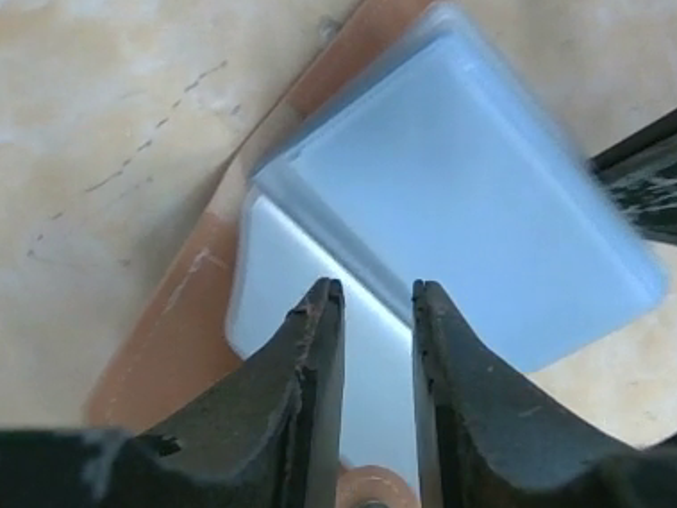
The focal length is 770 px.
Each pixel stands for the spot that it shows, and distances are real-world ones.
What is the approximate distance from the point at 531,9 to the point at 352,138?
100 mm

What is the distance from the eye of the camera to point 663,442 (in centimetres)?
27.9

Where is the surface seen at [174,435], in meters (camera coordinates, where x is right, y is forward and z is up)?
(-0.016, 0.079, -0.018)

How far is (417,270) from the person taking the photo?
19.8 centimetres

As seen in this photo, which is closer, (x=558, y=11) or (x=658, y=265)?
(x=658, y=265)

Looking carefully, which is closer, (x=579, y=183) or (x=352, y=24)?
(x=579, y=183)

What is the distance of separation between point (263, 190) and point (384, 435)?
73 mm

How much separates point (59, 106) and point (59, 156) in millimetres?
12

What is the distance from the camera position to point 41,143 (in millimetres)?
181

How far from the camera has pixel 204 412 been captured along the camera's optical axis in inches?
3.45

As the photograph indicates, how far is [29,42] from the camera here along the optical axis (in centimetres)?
17.9

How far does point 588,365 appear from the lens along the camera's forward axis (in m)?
0.261

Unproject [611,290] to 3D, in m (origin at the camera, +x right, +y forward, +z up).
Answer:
(0.071, 0.196, -0.009)

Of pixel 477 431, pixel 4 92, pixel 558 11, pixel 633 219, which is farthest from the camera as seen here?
pixel 558 11

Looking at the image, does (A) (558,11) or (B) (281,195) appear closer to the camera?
(B) (281,195)

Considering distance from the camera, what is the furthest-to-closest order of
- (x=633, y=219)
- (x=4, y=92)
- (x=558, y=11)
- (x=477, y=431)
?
(x=558, y=11)
(x=633, y=219)
(x=4, y=92)
(x=477, y=431)

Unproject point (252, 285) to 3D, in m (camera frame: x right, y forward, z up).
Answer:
(-0.021, 0.198, -0.008)

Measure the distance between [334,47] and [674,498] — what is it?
0.195 meters

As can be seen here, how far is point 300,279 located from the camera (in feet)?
0.640

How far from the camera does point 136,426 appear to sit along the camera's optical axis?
194mm

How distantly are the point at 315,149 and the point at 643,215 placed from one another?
87 millimetres

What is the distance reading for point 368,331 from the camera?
0.198m
